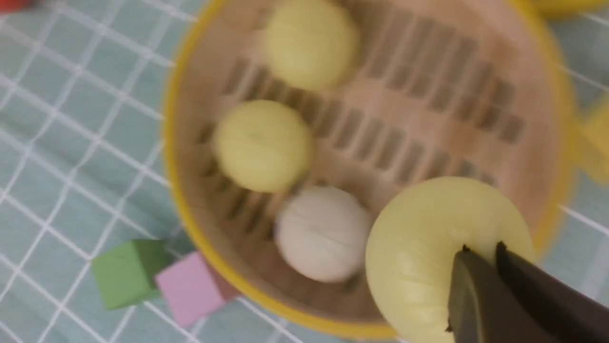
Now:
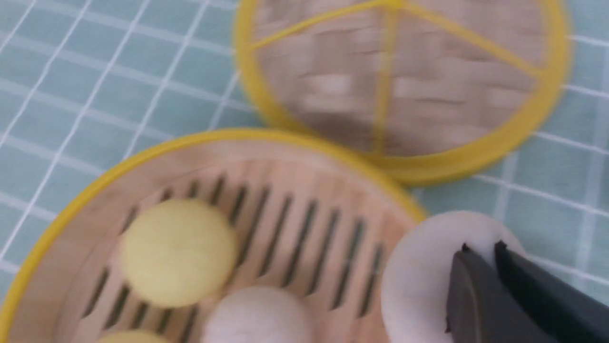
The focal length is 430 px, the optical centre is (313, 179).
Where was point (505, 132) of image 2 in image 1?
out of view
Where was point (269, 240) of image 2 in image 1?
[385, 48]
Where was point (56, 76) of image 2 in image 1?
out of view
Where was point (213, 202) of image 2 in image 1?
[340, 10]
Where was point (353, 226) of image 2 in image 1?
[463, 45]
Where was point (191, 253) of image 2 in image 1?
[327, 38]
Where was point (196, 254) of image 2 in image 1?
[331, 39]
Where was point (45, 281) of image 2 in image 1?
[204, 52]
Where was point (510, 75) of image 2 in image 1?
out of view
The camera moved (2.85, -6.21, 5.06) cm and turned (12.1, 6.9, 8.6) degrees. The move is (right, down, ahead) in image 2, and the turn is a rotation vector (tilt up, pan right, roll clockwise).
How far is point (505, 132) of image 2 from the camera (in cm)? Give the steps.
Same point in image 1: out of view, so can't triangulate
Depth: about 24.9 cm
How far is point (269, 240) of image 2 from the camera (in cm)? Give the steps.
Same point in image 1: (385, 48)
Lens distortion: small
Corrected for the turn = (385, 48) rotated by (-12.1, -6.9, -8.6) degrees = (318, 138)
Disparity in y = 138 - 240 = -102 px
Pixels from centre = 138 - 179 = -41 px
Depth = (focal length * move down - pixels from centre * move ahead) / disparity = (430 * (-6.21) - (-41) * 5.06) / (-102) = (-2670.3 - (-207.46)) / (-102) = -2462.84 / (-102) = 24.1 cm
